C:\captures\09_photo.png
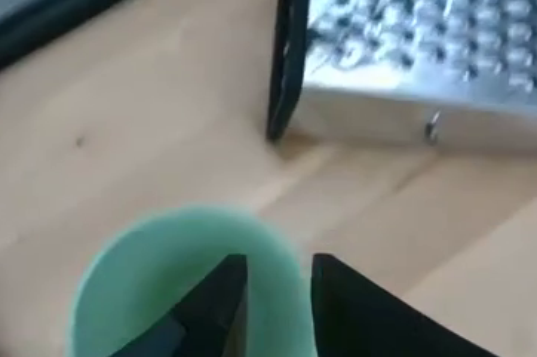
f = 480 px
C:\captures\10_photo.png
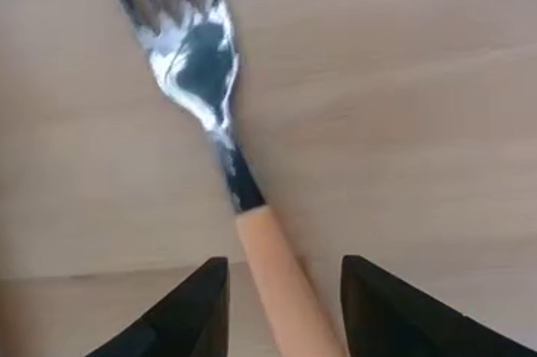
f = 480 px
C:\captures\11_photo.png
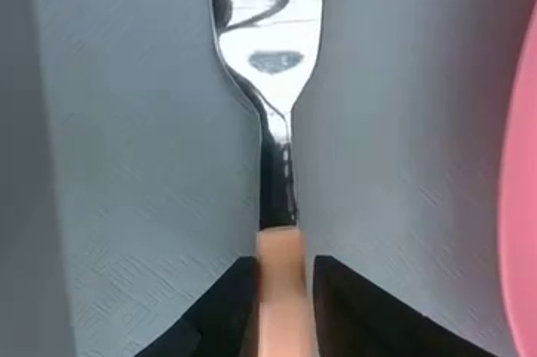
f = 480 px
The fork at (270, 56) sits five centimetres from the gripper's fingertips.
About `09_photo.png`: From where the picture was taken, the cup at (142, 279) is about seventeen centimetres away.
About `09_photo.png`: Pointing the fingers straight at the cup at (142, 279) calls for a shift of four centimetres left and three centimetres down.
